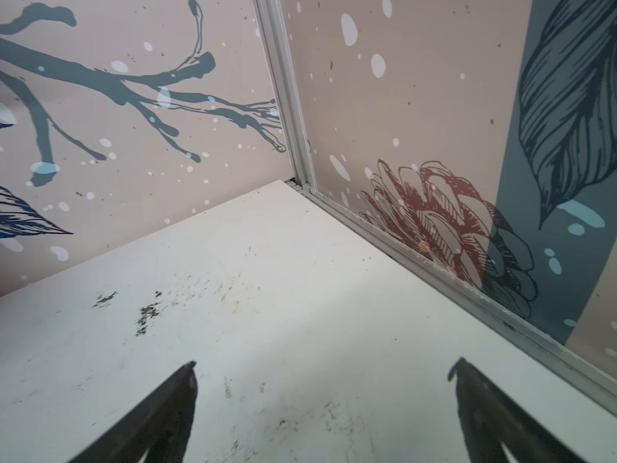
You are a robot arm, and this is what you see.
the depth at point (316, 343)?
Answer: 10.0 inches
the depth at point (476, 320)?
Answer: 9.1 inches
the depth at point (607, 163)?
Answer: 6.1 inches
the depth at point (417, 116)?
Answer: 10.7 inches
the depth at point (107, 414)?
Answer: 9.7 inches
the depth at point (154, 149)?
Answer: 18.9 inches
